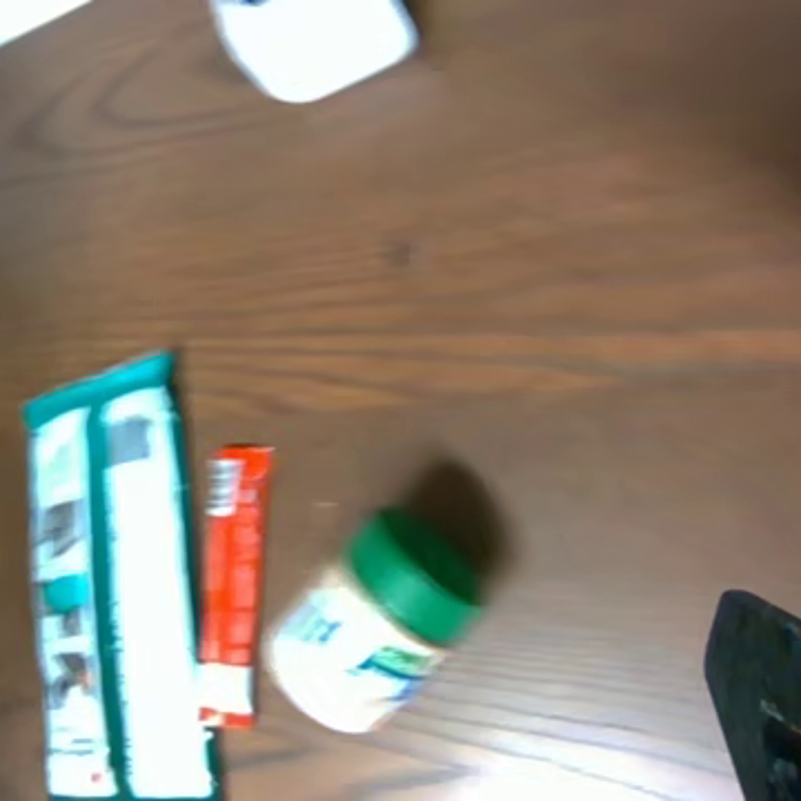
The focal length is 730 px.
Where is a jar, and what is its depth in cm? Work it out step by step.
Pixel: (374, 621)
Endpoints: (301, 707), (446, 541)
Size in the image = √((446 − 301)² + (707 − 541)²) = 220 px
Actual size ≈ 10.0 cm
Distance = focal length × actual size ÷ size in the image = 730 × 10.0 ÷ 220 = 33.2 cm
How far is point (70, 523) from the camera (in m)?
0.47
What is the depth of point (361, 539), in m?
0.33
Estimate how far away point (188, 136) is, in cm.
49.6
